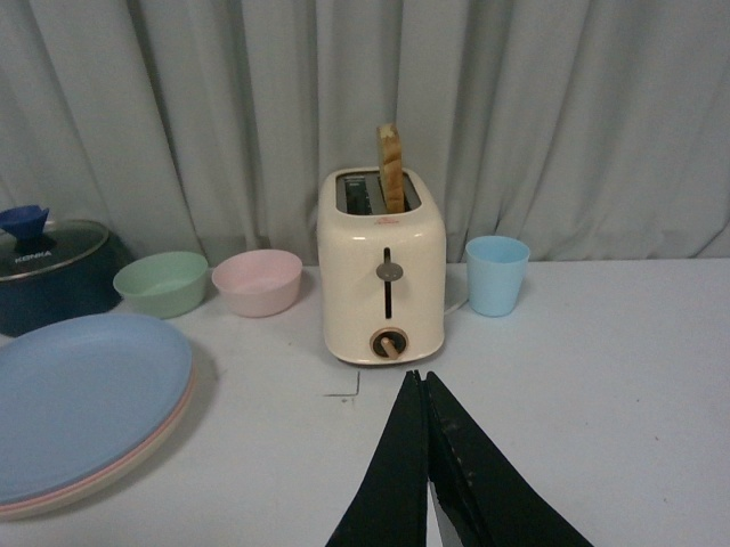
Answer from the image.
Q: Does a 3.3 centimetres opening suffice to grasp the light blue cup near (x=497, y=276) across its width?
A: no
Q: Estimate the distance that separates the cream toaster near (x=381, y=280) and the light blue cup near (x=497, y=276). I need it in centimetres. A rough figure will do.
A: roughly 18 centimetres
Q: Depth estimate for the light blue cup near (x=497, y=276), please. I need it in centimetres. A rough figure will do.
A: roughly 54 centimetres
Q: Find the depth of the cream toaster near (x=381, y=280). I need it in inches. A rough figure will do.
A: roughly 17 inches
